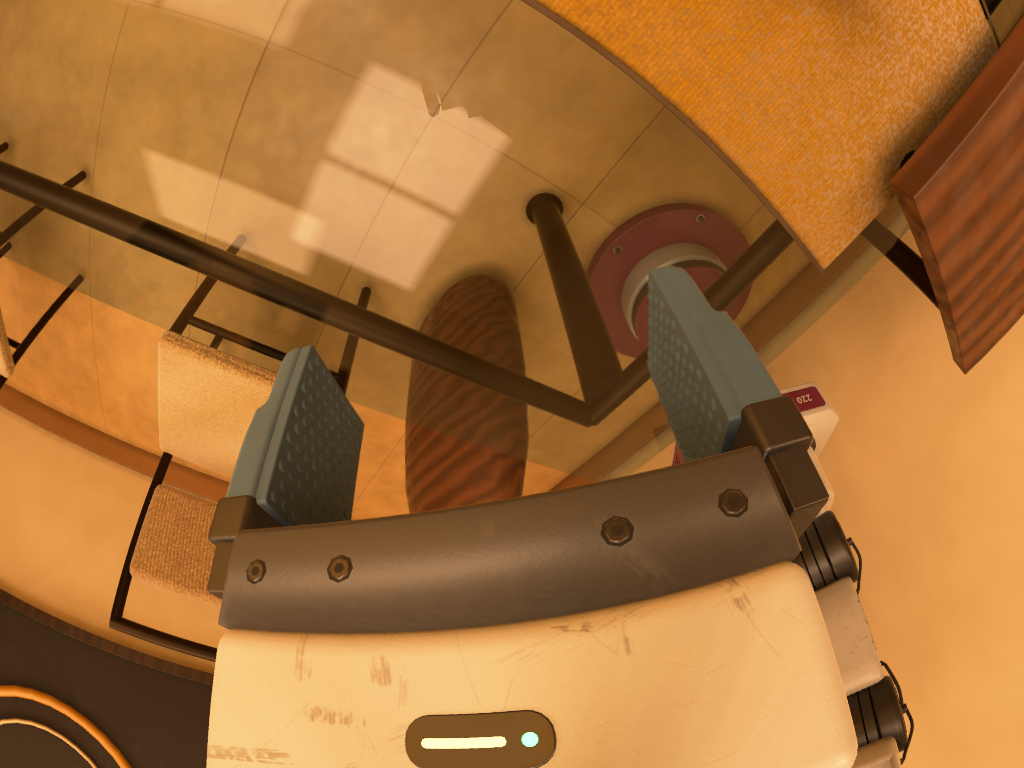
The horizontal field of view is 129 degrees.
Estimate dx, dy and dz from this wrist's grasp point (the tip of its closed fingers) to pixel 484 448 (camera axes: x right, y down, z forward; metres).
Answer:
(-0.044, 0.128, 0.706)

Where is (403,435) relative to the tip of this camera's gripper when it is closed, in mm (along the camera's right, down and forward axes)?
(-422, 212, 1618)

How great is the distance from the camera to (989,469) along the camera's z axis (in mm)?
635

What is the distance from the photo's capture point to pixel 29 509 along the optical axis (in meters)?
1.137

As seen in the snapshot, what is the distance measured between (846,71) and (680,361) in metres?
0.368

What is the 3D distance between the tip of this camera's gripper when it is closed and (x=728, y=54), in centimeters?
30.1

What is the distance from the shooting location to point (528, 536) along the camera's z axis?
6.3 centimetres

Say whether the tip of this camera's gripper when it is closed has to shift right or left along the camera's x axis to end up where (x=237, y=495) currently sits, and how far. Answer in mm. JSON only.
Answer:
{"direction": "left", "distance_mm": 54}

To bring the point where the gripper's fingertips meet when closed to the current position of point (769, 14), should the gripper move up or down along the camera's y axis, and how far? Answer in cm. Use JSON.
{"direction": "up", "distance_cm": 25.9}

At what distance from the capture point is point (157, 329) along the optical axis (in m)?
1.245

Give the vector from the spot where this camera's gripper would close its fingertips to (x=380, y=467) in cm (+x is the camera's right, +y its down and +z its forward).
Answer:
(-56.5, 37.2, 176.4)

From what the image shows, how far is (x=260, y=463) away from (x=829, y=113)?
17.27 inches

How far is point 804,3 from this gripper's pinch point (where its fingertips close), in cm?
36.0

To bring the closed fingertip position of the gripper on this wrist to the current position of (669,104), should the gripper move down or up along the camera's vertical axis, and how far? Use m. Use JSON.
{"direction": "up", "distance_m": 0.191}

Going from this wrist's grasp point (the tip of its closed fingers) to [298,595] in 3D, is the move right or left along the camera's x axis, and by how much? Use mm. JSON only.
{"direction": "left", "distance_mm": 27}

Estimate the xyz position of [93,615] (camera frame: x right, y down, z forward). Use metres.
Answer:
(-1.735, 0.960, 1.124)

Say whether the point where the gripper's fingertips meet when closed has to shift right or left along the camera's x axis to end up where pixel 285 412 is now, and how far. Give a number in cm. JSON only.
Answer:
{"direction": "left", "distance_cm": 4.9}

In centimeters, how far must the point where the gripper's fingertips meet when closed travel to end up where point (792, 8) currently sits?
35.0

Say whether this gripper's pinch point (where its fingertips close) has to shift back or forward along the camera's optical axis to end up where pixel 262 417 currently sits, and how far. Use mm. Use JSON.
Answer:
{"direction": "back", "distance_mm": 28}

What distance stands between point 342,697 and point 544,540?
37 millimetres
